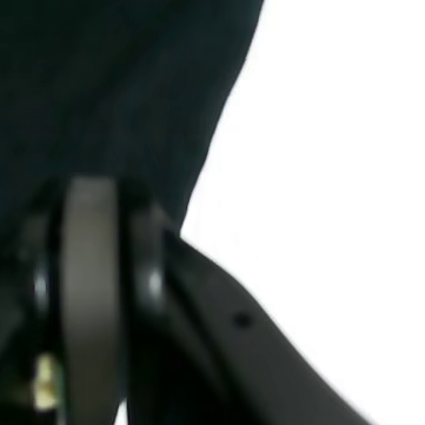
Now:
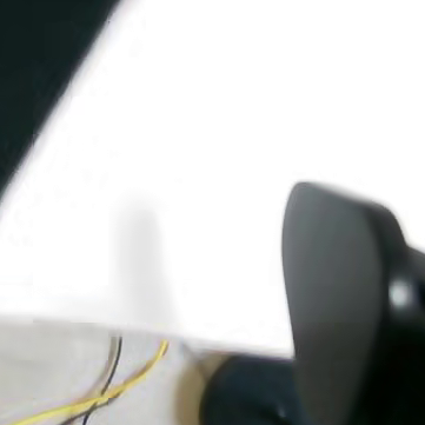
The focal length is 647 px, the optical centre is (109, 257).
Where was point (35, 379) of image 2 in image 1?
out of view
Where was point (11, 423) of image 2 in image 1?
out of view
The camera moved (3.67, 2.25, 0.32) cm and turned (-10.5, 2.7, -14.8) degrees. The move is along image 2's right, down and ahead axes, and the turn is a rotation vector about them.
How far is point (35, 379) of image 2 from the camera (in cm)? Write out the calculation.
In image 1: out of view, so can't triangulate
Depth ≈ 90.8 cm
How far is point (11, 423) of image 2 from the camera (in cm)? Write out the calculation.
In image 1: out of view, so can't triangulate
Depth ≈ 91.0 cm
